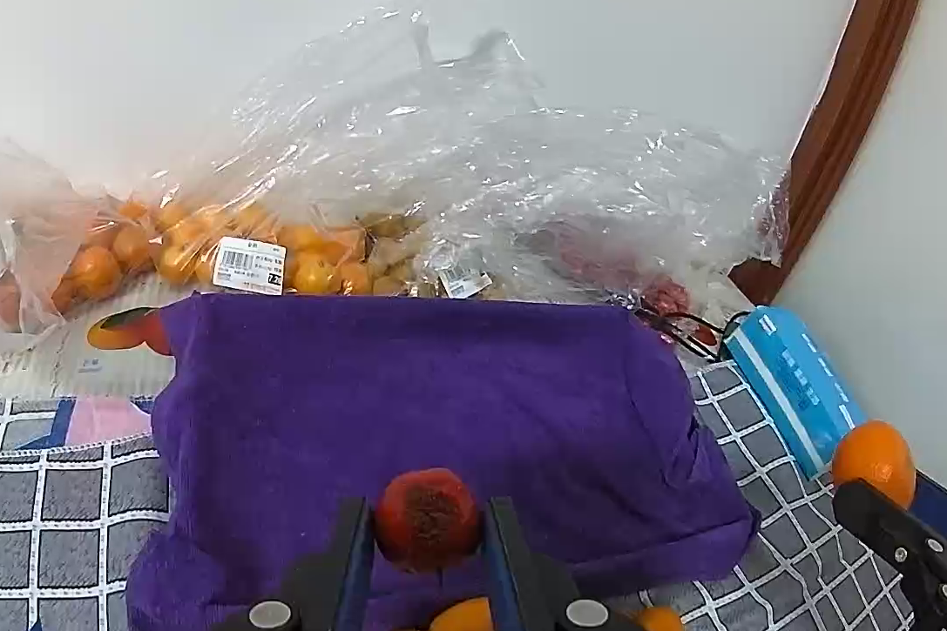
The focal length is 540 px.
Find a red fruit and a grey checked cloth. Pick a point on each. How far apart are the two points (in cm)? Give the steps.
Red fruit: at (426, 513), depth ≈ 10.9 cm
Grey checked cloth: at (30, 520), depth ≈ 22.6 cm
Offset across the image ≈ 21.9 cm
Depth offset = 22.6 - 10.9 = 11.7 cm
Total distance = √(offset across the image² + depth offset²) = √(21.9² + 11.7²) = 24.8 cm
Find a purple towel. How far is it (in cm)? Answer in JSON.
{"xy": [295, 403], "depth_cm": 32.1}
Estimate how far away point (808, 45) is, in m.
0.415
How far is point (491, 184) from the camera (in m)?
0.376
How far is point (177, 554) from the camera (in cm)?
20.1
